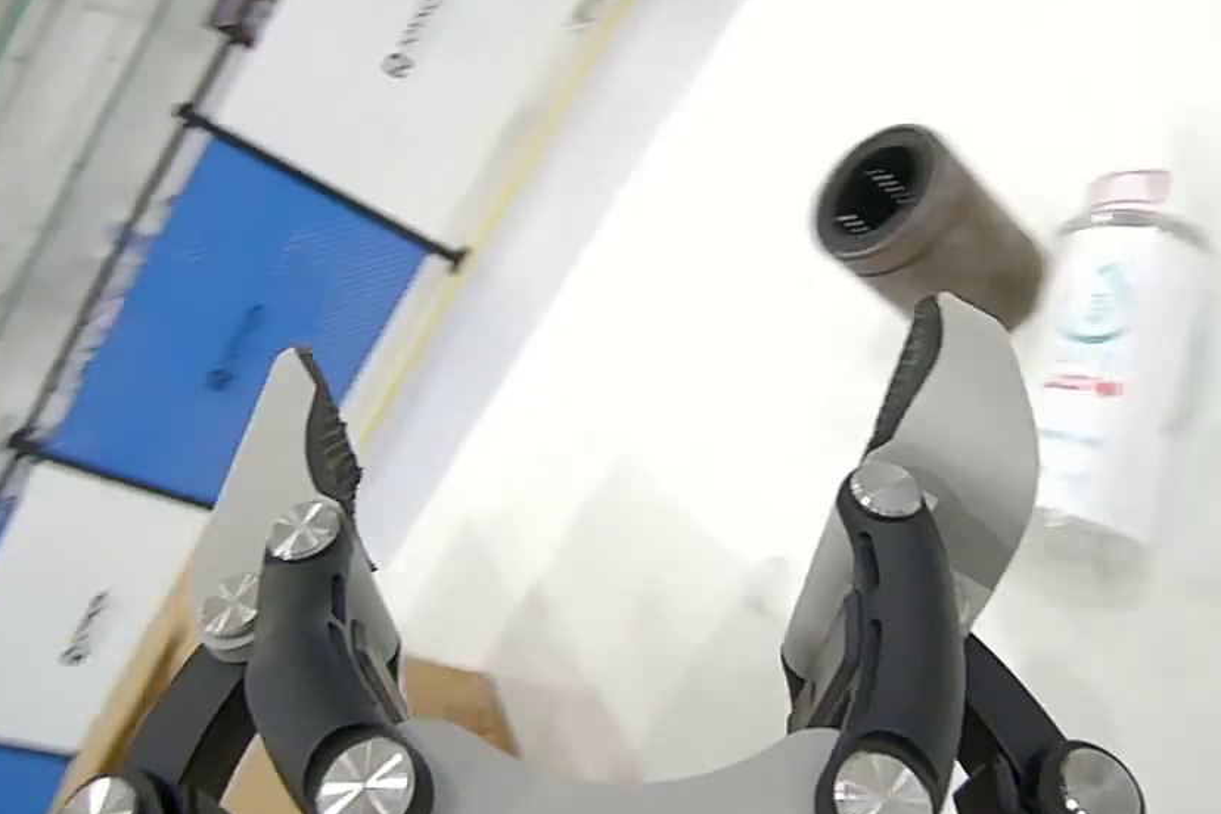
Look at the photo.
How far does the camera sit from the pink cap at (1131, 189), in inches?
~7.8 in
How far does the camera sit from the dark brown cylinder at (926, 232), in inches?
~8.6 in
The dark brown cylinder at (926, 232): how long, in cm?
~8.6 cm
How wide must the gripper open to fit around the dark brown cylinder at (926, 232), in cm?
~4.8 cm
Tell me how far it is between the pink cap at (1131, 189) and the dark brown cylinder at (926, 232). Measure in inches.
~2.3 in
